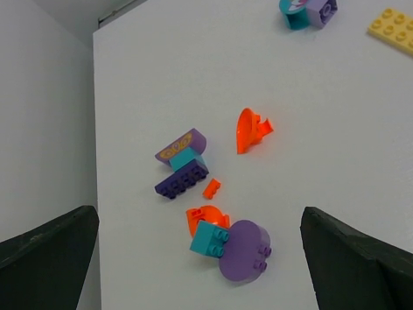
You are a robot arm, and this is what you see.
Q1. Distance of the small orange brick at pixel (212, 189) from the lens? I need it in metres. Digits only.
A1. 0.418

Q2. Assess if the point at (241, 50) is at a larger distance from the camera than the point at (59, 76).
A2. no

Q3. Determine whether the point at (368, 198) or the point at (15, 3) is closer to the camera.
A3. point at (368, 198)

